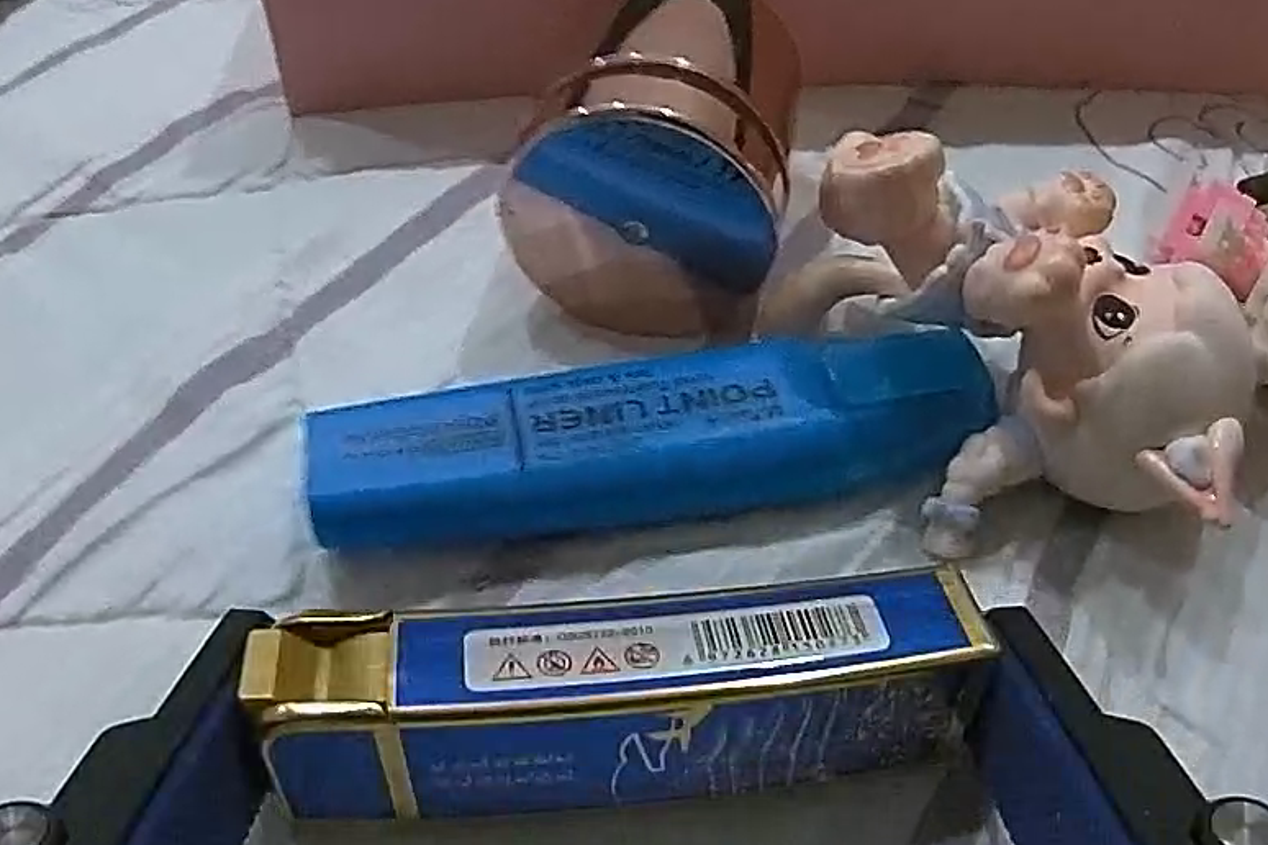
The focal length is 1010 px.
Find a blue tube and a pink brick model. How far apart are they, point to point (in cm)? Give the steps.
Blue tube: pixel (683, 436), depth: about 13.6 cm
Pink brick model: pixel (1219, 230), depth: about 14.5 cm
Gap in the image plane: about 9.6 cm
Depth gap = 14.5 - 13.6 = 0.9 cm
Total distance = sqrt(gap in the image plane^2 + depth gap^2) = sqrt(9.6^2 + 0.9^2) = 9.6 cm
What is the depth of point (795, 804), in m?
0.111
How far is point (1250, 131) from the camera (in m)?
0.214
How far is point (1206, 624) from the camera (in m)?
0.127
